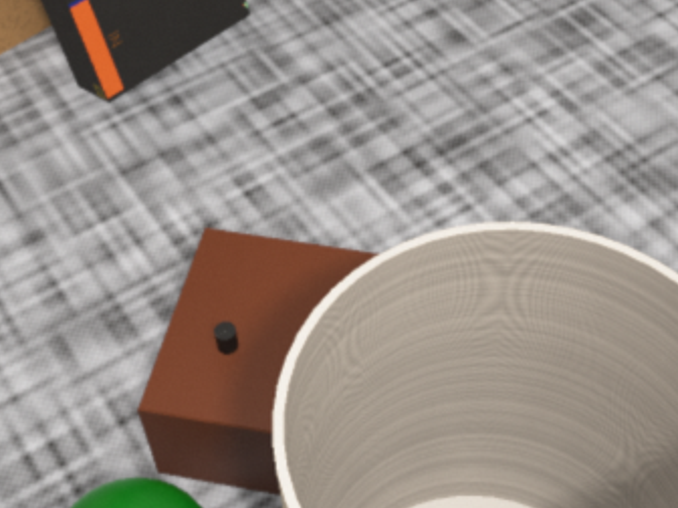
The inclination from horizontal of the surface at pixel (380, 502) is 89°.
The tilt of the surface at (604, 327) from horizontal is 90°.
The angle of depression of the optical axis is 52°.
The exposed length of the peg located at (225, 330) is 7 millimeters.
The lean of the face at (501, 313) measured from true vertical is 0°.
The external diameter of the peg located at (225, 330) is 6 millimeters.
